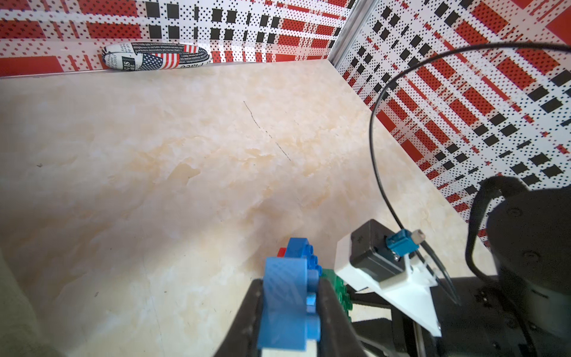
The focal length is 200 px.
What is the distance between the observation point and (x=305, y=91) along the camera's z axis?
493 millimetres

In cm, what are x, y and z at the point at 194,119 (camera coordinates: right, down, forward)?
(-15.5, -8.8, 33.0)

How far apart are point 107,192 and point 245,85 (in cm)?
29.4

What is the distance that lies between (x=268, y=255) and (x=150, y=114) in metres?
0.264

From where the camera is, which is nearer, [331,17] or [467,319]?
[467,319]

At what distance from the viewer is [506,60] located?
16.22 inches

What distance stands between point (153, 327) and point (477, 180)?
706 mm

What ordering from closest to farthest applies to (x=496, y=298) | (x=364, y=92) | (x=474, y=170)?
(x=496, y=298) < (x=474, y=170) < (x=364, y=92)

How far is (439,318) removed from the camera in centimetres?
16.7

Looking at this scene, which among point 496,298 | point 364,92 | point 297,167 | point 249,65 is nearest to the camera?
point 496,298

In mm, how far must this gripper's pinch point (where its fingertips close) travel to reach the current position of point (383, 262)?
86

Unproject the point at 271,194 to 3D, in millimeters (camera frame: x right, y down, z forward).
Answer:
(-27, 27, 321)

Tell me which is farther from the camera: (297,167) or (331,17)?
(331,17)

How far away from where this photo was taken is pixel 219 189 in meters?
0.291

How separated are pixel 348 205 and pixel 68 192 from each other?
38.8 cm

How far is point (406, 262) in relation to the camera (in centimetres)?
15.4

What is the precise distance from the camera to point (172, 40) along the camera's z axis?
374 mm

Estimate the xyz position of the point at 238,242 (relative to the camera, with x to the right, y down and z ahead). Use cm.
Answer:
(-6.6, 8.3, 26.6)

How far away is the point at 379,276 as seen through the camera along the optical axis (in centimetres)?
15.2

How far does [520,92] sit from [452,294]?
1.614ft

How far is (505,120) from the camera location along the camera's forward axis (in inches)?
17.39

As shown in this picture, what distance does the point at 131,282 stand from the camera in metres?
0.207

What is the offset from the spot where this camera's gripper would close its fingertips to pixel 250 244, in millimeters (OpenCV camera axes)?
(-52, 36, 176)

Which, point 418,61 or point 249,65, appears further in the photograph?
point 418,61

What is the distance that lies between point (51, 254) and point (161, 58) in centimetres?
28.7

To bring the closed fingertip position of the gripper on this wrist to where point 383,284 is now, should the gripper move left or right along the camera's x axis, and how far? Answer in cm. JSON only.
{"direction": "right", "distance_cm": 7.2}

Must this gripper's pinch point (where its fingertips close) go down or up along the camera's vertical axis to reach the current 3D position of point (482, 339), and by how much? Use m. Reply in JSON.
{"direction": "down", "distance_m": 0.064}
